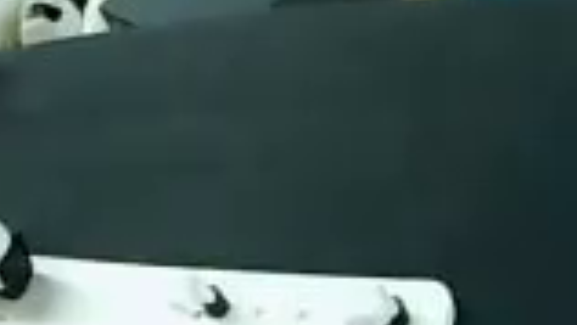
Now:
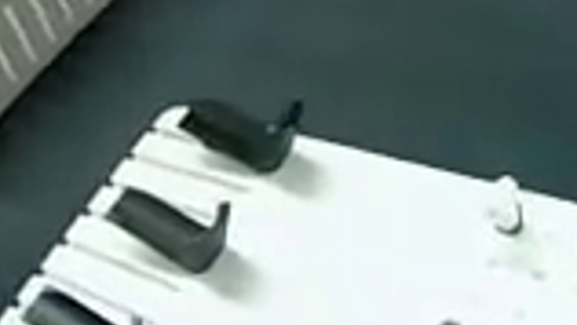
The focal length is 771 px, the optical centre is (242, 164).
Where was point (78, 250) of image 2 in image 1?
out of view
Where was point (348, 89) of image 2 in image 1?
[92, 198]
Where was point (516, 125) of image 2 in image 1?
[236, 204]
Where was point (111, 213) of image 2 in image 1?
out of view
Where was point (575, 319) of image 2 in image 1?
out of view
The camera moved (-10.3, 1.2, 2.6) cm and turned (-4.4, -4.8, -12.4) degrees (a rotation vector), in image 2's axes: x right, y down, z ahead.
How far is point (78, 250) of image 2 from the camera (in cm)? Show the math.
In image 1: out of view, so can't triangulate
Depth by eye ≈ 37.4 cm
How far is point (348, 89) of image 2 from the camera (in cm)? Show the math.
In image 1: (92, 198)
Lens distortion: small
Corrected for the turn = (92, 198) rotated by (4.4, 4.8, 12.4) degrees = (160, 113)
Disparity in x = 160 - 348 = -188 px
Pixels from centre = 160 - 242 = -82 px
Depth = (focal length × move right - pixels from centre × move ahead) / disparity = (771 × (-10.3) - (-82) × 2.6) / (-188) = (-7941.3 - (-213.2)) / (-188) = -7728.1 / (-188) = 41.1 cm
